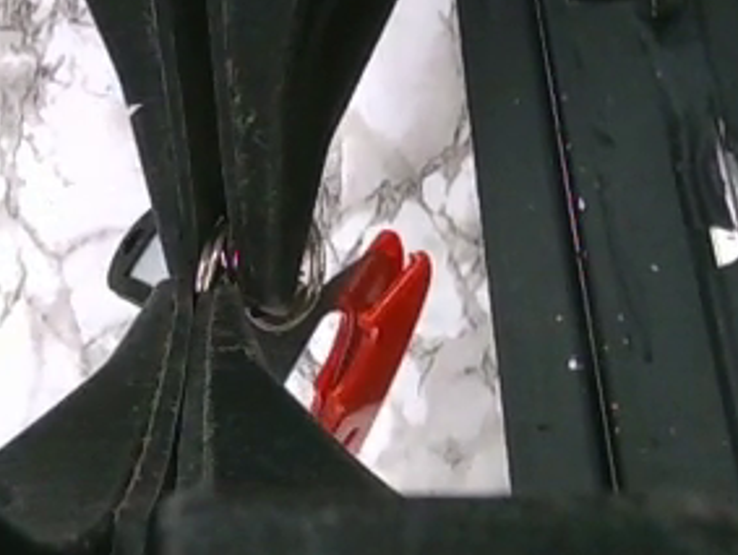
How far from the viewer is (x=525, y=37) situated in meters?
0.453

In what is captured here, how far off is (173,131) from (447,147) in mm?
300

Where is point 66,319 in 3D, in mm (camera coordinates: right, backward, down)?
(-122, -405, 17)

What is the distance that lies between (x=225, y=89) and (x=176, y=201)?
0.065 ft

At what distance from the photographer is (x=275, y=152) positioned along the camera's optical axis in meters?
0.138

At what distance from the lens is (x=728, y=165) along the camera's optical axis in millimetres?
421

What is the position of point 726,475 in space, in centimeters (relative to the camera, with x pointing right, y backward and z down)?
(12.4, -38.3, 6.8)

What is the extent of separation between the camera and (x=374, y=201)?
0.422 metres

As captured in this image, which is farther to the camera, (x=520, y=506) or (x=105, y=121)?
(x=105, y=121)

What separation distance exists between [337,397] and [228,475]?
0.445 ft

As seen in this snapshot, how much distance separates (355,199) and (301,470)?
1.122 ft

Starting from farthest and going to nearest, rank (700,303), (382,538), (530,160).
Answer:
1. (530,160)
2. (700,303)
3. (382,538)

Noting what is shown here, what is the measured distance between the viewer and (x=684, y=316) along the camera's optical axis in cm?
40.3

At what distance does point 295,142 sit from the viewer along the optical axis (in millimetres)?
142

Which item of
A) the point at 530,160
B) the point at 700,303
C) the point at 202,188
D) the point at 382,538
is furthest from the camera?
the point at 530,160

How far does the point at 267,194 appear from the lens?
142mm

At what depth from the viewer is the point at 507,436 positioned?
39.0 cm

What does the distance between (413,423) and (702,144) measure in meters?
0.163

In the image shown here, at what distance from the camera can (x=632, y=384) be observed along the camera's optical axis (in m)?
0.396

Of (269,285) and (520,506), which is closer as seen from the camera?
(520,506)

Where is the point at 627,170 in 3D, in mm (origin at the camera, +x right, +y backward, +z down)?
(103, -424, -44)

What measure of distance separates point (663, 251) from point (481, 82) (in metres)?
0.103

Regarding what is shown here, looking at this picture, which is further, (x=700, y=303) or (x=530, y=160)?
(x=530, y=160)
